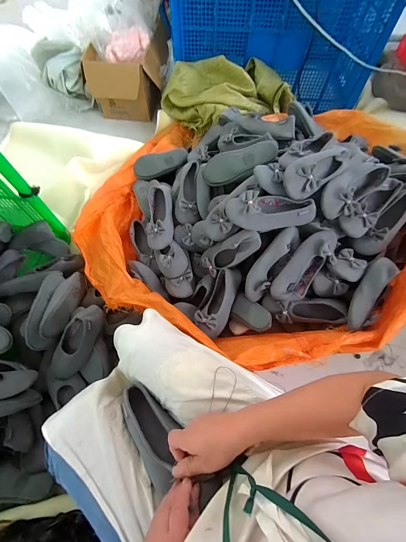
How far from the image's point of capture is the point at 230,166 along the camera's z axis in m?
0.81

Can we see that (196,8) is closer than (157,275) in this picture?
No

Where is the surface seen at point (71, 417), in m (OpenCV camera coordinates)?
(-0.231, 0.257, 0.439)

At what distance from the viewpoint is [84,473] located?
0.39m

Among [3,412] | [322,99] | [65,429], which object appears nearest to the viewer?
[65,429]

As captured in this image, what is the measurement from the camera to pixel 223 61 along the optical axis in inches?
45.81

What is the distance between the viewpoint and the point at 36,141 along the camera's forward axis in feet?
4.29

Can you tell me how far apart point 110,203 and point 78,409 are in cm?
77.6

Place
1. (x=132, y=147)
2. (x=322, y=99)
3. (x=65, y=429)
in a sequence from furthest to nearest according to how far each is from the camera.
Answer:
(x=322, y=99) > (x=132, y=147) > (x=65, y=429)

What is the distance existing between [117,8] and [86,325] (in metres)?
1.56

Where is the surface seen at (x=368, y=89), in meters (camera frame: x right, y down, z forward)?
(1.063, -1.168, 1.606)

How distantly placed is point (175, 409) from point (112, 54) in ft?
5.25

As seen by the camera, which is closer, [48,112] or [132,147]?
[132,147]

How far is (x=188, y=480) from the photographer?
0.36 metres

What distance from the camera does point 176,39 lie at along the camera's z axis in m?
1.20

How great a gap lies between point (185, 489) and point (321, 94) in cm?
181.6

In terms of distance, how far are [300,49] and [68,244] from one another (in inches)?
56.16

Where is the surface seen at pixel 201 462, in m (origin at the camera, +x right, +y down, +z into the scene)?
(-0.002, 0.273, 0.356)

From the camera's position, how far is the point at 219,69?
1.19 meters

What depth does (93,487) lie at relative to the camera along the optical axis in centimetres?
38.6

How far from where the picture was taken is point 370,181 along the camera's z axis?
757 millimetres

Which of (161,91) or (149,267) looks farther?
(161,91)

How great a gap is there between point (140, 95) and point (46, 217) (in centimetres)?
84.1
